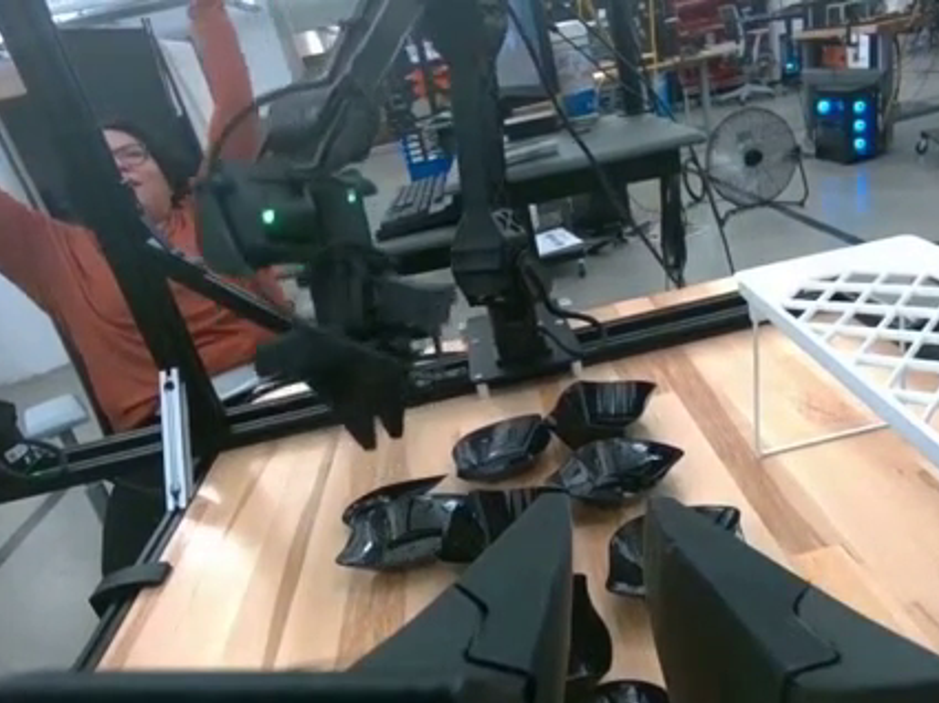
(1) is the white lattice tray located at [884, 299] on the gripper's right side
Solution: yes
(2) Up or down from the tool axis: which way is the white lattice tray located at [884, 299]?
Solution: down
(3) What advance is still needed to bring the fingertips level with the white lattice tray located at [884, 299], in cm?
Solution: 34.0
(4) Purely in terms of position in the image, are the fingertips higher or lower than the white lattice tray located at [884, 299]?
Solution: lower
